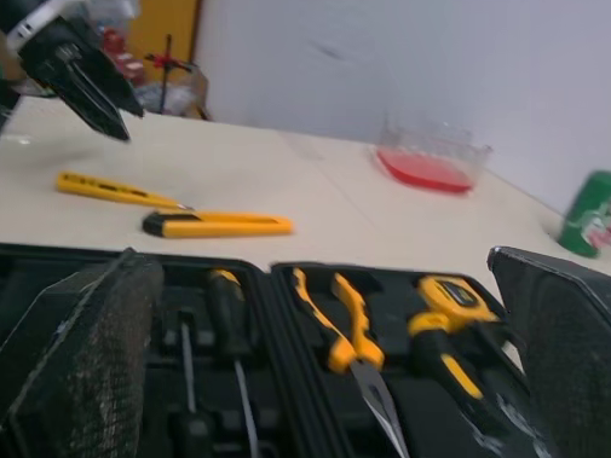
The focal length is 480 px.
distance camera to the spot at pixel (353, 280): 38 cm
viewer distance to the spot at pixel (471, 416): 27 cm
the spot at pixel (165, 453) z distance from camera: 21 cm
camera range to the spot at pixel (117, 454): 7 cm
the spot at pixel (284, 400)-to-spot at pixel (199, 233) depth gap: 18 cm
